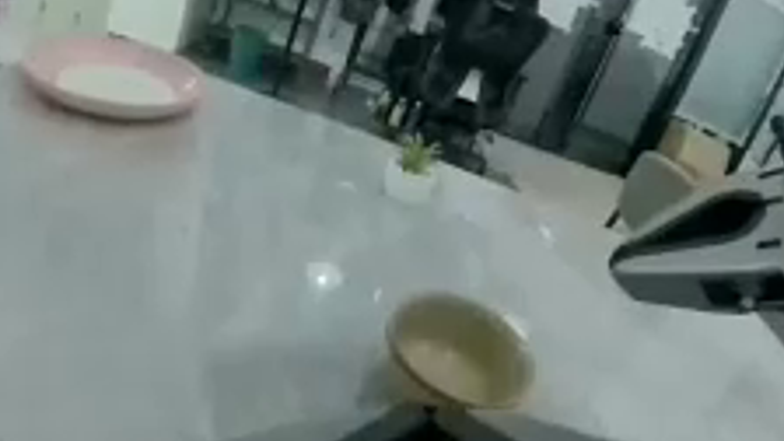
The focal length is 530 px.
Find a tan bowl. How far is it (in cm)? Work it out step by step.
Pixel: (453, 348)
Opposite edges: (390, 351), (530, 351)
Span in pixels = 530 - 390 = 140 px
True span ≈ 11.3 cm
Depth = focal length · true span / span in pixels = 530 · 11.3 / 140 = 42.8 cm
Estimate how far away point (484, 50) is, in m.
2.674
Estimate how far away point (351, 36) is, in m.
3.701
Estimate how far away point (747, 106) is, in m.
4.276
